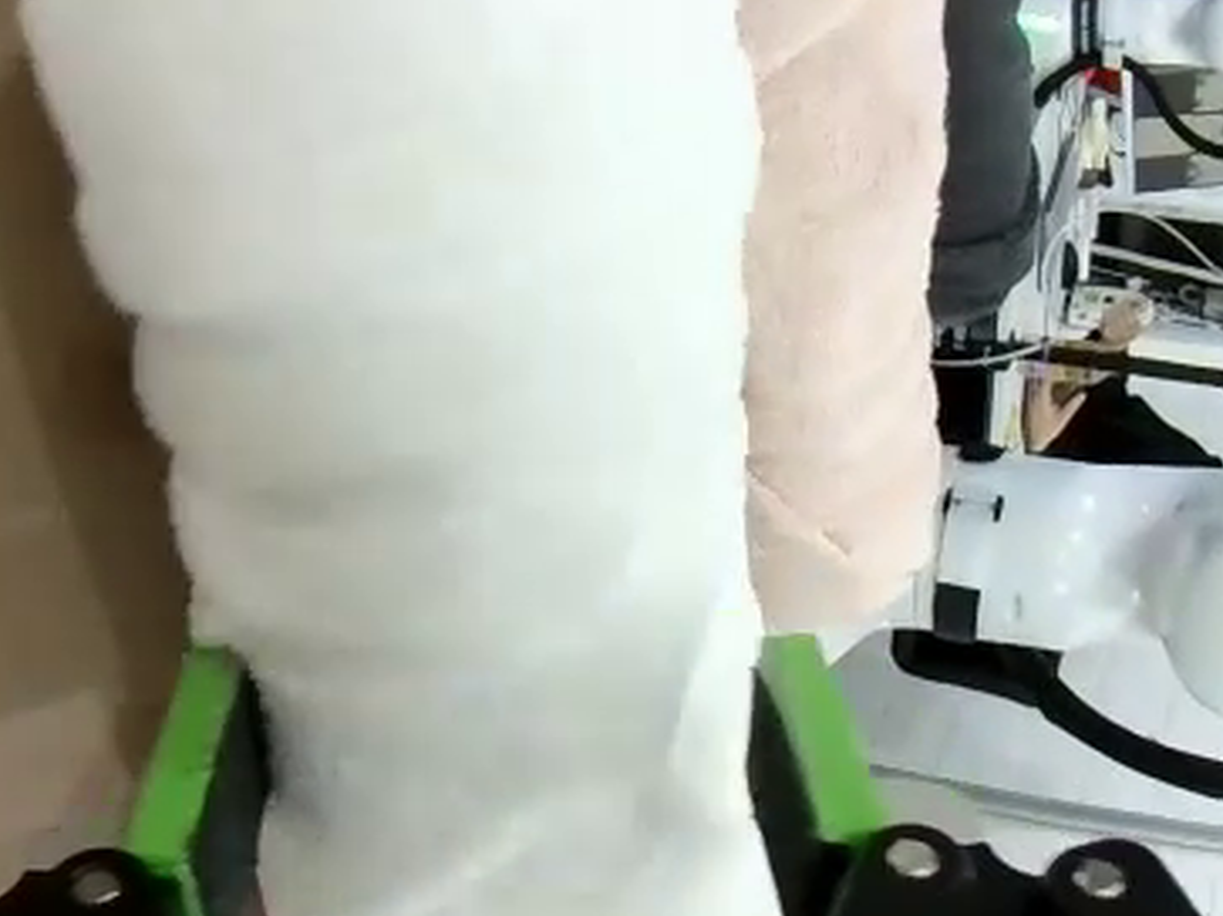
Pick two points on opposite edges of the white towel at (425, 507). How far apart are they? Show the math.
Actual size ~ 6.6 cm
Edge pixels: (193, 572), (742, 420)
Size in the image = sqrt((742 - 193)**2 + (572 - 420)**2) = 570 px
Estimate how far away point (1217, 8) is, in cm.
136.0
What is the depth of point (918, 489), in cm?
29.4
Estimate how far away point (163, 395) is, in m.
0.13
